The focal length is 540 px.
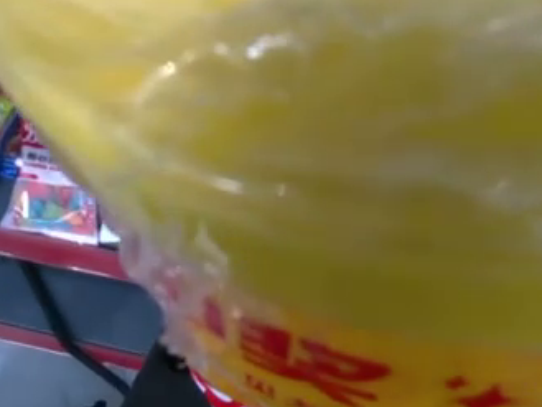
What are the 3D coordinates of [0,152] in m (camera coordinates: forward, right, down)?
(0.745, -0.359, -0.067)

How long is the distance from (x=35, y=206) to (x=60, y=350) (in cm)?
48.3

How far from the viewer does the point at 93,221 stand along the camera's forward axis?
0.701m

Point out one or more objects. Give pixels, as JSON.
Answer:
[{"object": "yellow plastic lid", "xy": [348, 182]}]

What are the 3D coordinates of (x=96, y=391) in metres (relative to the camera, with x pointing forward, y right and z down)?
(1.093, -0.351, 0.381)

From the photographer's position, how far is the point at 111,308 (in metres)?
1.064

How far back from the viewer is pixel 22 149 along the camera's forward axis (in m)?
0.755

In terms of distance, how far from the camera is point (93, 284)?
1086mm

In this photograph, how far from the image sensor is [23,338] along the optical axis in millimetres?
1080

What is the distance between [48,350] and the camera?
1.092m

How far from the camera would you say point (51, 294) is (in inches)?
42.48

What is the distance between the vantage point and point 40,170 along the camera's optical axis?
2.349 ft
